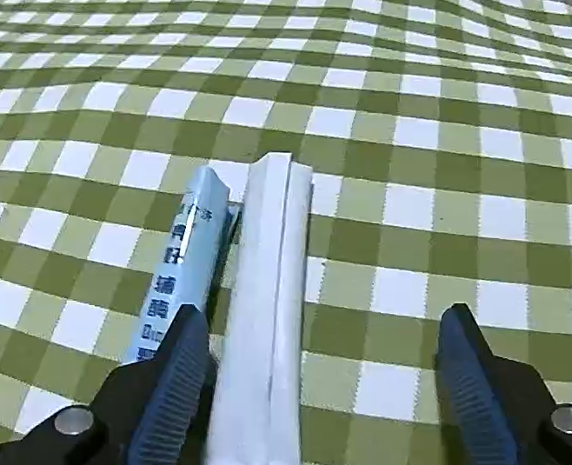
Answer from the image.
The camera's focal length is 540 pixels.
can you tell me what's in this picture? a long white wrapper and a light blue printed packet lie side by side on a green and white checked cloth, with two dark gripper fingers at the bottom.
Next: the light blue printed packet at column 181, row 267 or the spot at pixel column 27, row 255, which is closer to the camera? the light blue printed packet at column 181, row 267
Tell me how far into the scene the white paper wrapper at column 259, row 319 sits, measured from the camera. 13.3 cm
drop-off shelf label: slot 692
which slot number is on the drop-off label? slot 692
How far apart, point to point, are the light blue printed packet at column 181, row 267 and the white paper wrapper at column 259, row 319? 2.3 cm
